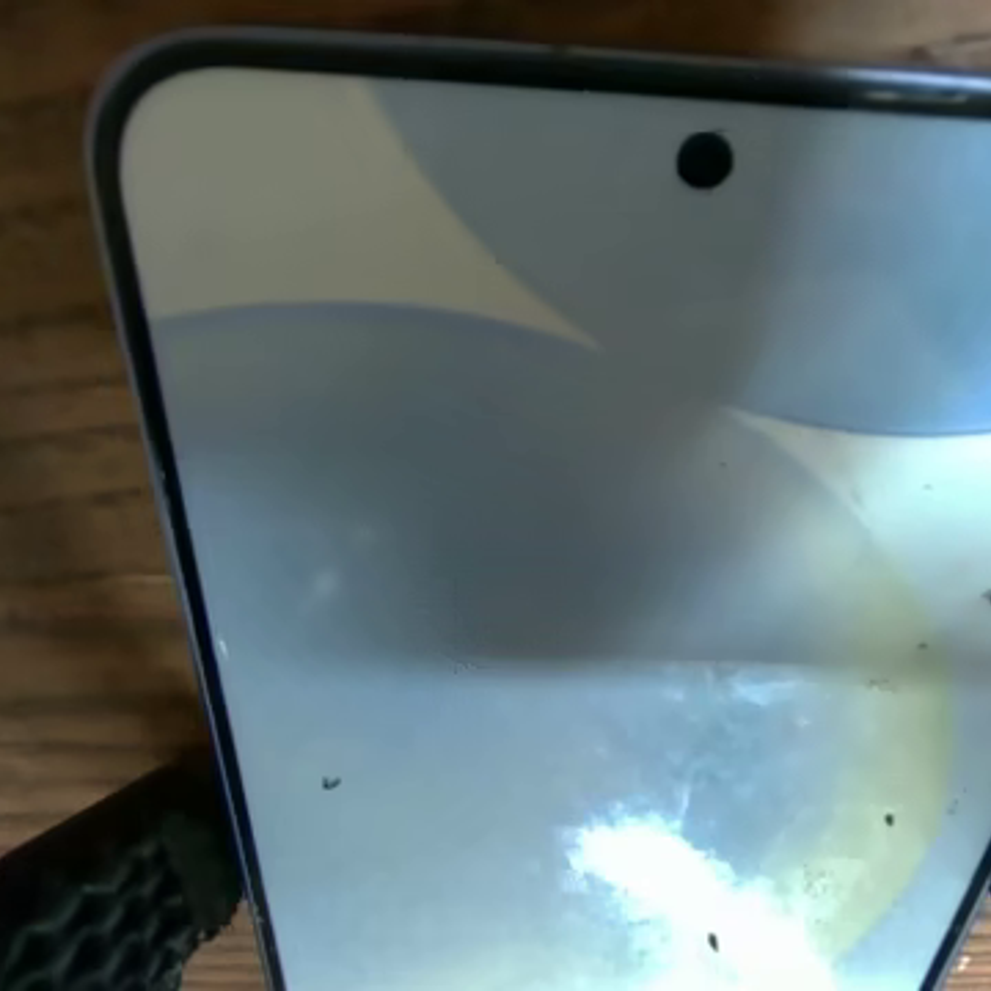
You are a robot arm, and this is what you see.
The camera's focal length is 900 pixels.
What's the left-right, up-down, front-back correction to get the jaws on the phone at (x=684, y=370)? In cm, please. 0.8 cm right, 5.2 cm up, 0.9 cm back
